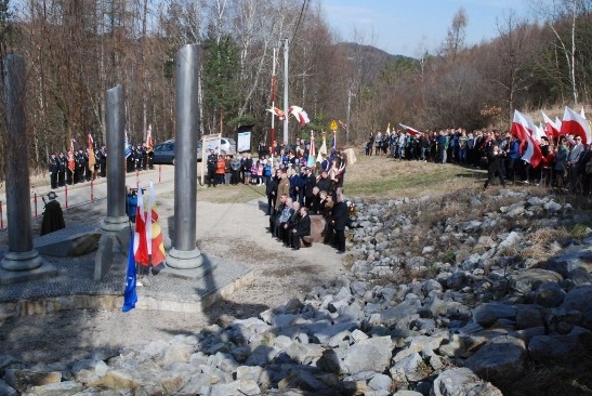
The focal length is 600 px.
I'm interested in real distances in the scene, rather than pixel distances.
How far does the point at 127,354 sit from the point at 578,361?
5288 millimetres

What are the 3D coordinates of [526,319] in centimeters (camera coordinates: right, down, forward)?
(243, 128, 638)

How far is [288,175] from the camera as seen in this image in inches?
754

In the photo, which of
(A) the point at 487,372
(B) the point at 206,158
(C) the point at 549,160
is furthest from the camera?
(B) the point at 206,158

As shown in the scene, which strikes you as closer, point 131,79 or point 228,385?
point 228,385

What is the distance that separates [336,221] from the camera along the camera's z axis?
49.3 feet

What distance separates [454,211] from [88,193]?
15.8 meters

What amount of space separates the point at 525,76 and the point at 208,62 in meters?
21.8

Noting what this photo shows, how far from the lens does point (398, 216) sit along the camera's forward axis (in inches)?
660

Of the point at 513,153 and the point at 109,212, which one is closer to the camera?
the point at 109,212

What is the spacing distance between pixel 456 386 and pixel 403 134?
1018 inches

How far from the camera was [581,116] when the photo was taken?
17.9 metres

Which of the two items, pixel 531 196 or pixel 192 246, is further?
pixel 531 196

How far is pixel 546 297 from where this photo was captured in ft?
23.2

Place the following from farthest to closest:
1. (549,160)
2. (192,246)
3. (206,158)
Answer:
(206,158), (549,160), (192,246)

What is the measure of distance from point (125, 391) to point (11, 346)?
4456 mm

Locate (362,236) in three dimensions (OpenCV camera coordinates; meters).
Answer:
(1.76, 1.03, 16.13)

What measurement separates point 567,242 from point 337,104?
53.7 metres

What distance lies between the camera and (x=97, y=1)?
562 cm

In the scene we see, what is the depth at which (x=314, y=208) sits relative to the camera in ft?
59.1

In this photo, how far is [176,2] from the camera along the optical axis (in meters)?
6.14

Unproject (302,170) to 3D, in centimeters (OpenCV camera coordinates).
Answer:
(22, -93, 2024)

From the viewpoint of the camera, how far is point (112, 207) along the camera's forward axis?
1412cm
